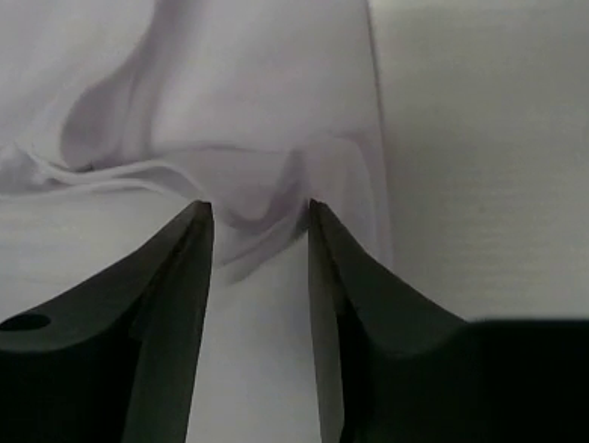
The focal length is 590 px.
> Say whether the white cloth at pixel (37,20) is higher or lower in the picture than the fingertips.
higher
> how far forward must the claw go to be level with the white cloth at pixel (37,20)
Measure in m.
0.062
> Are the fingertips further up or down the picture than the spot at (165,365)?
up
